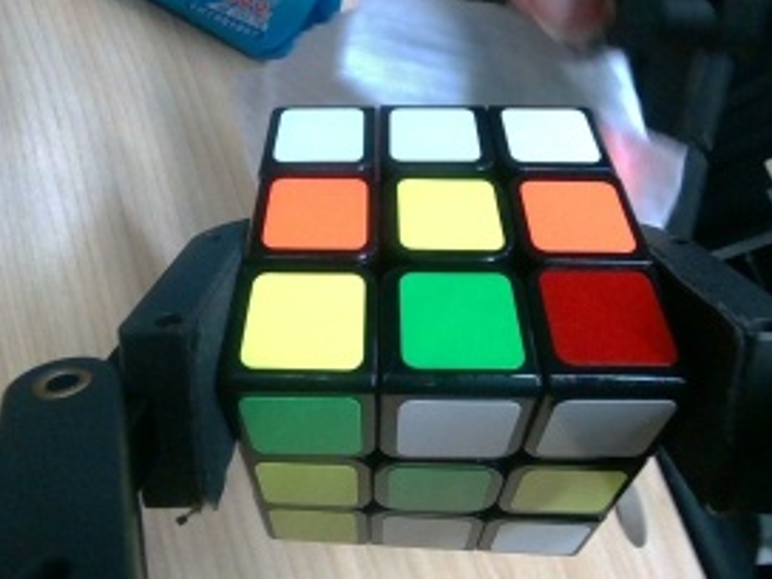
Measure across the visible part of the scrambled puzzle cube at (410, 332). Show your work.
Physical size ≈ 5.6 cm
Endpoints: (231, 332), (665, 332)
Apparent size = 665 − 231 = 434 px
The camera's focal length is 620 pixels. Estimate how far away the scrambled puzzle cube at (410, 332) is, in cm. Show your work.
Depth = focal length × physical size ÷ apparent size = 620 × 5.6 ÷ 434 = 8.0 cm
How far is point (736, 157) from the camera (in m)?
1.838
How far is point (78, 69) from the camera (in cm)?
21.5
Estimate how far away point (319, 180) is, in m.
0.098
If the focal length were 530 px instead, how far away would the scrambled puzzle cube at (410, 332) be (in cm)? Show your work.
Depth = focal length × physical size ÷ apparent size = 530 × 5.6 ÷ 434 = 6.8 cm
